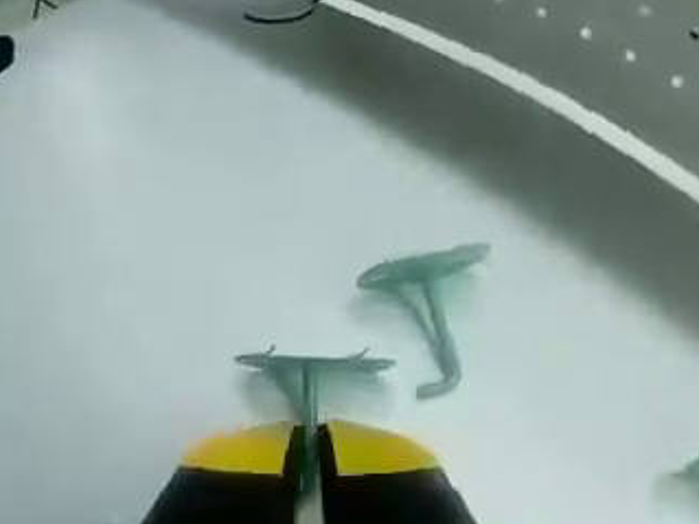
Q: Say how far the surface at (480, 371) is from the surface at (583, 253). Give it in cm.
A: 7.0 cm
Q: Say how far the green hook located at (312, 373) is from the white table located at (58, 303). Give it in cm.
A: 9.9 cm
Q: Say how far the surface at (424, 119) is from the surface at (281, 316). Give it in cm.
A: 12.4 cm
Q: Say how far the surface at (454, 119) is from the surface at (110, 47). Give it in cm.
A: 24.2 cm
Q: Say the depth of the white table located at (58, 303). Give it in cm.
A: 14.8 cm
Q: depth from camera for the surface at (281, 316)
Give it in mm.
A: 151 mm
